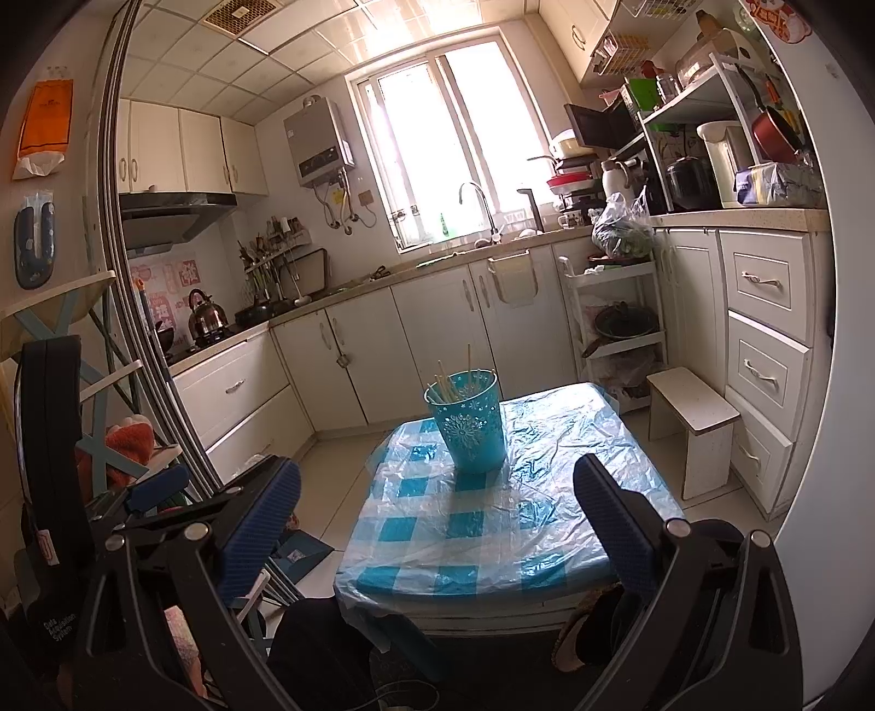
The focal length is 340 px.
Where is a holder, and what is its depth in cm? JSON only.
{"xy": [467, 421], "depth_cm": 55.9}
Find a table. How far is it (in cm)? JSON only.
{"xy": [480, 542], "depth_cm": 43.7}
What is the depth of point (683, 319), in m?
0.954
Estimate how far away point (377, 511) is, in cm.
56.1
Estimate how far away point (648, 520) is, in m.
0.077
